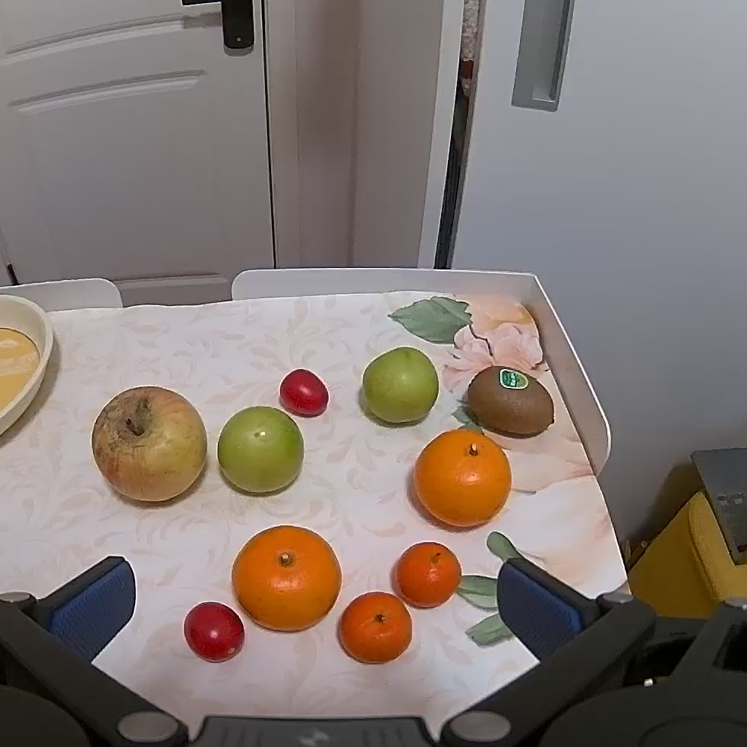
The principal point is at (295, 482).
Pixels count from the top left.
(1) Using a camera-centered coordinate system with x right, y down, z forward, where is the large yellowish apple, in mm?
Solution: (-94, 6, 322)
(2) xyz of the kiwi relative to the camera, in mm, axes x right, y down, z forward.
Solution: (138, -18, 376)
